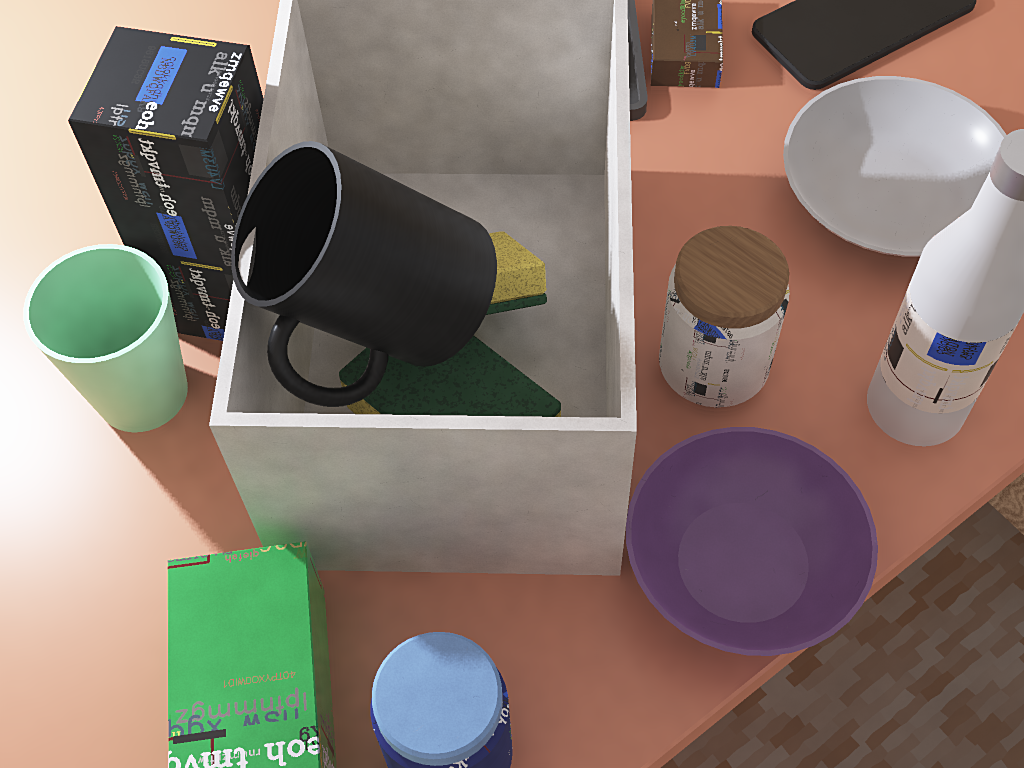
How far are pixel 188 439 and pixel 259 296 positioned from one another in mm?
185

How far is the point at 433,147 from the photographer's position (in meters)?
0.90

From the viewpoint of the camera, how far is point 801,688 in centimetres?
147.3

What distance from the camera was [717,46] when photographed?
94.3 centimetres

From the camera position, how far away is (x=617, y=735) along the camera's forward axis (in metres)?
0.72

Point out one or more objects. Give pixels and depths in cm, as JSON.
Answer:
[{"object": "jar", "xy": [441, 705], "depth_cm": 62.4}, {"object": "bowl", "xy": [889, 160], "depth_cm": 91.5}]

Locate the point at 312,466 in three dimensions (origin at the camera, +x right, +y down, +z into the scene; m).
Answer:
(-0.098, 0.041, 0.661)

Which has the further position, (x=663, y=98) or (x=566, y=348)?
(x=663, y=98)

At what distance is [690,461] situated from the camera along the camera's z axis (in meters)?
0.77

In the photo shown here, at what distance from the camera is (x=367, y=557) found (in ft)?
2.48

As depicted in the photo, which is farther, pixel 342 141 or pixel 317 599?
pixel 342 141

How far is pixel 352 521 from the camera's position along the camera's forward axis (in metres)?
0.71

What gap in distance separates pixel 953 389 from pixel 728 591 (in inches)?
6.65

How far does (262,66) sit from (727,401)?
1.413 ft

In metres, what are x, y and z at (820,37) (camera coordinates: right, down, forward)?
(0.223, -0.251, 0.970)

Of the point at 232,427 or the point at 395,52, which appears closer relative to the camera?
the point at 232,427

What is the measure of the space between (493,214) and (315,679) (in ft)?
1.18

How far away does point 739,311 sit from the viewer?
0.74 meters
